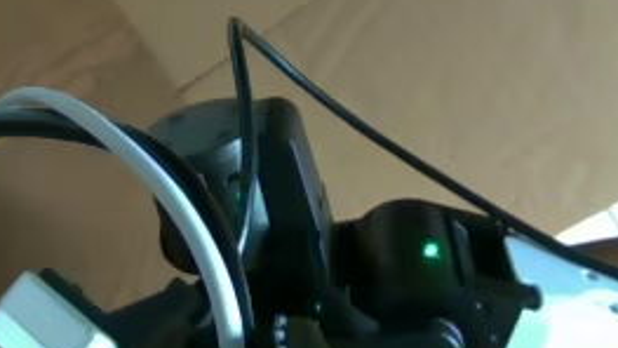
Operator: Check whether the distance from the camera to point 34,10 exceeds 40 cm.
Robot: yes
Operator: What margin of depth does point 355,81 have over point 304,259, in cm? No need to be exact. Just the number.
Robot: 60
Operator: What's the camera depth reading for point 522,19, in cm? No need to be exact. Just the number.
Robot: 88
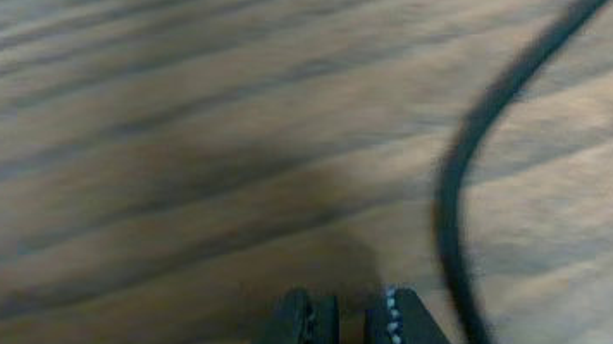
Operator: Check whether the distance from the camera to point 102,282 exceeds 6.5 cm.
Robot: yes
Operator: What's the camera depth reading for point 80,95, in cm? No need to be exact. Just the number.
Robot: 11
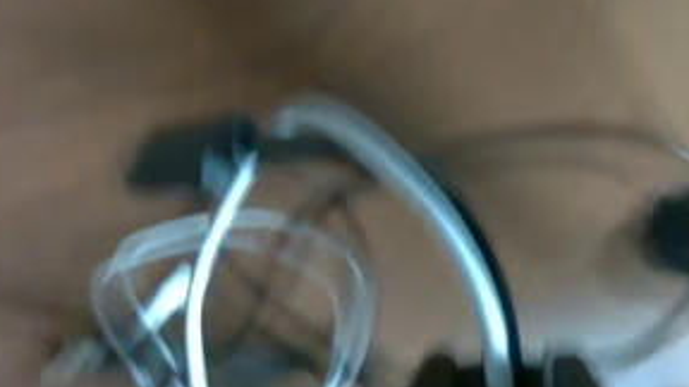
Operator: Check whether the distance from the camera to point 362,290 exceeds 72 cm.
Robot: no
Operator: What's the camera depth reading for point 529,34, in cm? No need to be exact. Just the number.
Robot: 73
